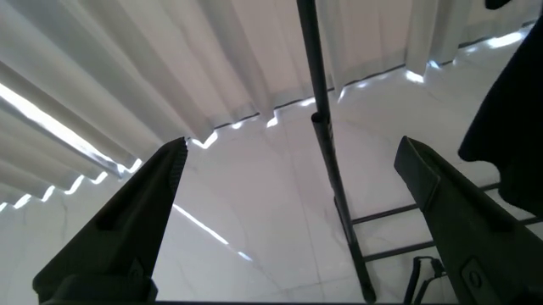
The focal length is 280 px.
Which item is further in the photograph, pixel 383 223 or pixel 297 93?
pixel 297 93

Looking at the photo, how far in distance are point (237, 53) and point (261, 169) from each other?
537 mm

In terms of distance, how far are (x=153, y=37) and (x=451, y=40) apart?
1.29 m

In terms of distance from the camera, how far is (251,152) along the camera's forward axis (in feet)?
4.64

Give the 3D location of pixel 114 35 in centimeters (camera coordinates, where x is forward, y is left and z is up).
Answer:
(98.1, 54.9, 42.2)

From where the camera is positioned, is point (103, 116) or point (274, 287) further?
point (103, 116)

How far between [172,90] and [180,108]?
0.11 m

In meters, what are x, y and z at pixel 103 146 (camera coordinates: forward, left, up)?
(1.405, 0.836, 0.037)

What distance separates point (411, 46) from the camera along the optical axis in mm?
1276

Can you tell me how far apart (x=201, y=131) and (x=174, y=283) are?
749mm

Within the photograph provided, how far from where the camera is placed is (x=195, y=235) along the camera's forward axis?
125.3cm

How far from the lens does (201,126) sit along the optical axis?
4.868 ft

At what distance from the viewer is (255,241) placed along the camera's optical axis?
115.7cm

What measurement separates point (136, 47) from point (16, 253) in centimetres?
136.2

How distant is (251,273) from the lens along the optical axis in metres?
1.09

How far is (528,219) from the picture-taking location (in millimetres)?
910

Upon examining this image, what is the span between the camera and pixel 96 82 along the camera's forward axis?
3.592ft

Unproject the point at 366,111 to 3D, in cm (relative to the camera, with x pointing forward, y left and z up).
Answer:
(134.8, -48.1, 20.5)

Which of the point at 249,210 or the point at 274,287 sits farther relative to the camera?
the point at 249,210

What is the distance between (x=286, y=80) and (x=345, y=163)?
50.1 centimetres

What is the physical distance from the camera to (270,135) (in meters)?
1.44
